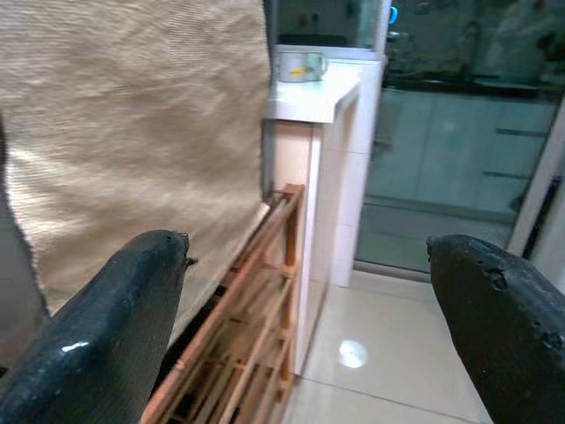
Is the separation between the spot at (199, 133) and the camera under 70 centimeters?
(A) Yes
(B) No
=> (A) Yes
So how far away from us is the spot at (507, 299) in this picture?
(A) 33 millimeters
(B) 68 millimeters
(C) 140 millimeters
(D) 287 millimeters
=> (B) 68 millimeters
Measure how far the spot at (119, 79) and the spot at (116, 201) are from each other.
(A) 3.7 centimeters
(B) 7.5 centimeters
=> (B) 7.5 centimeters
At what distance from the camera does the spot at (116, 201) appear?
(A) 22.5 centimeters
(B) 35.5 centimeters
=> (A) 22.5 centimeters
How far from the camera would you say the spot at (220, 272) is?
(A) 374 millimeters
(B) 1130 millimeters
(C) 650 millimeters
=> (A) 374 millimeters
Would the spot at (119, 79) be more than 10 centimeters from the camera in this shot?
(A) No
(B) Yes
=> (B) Yes
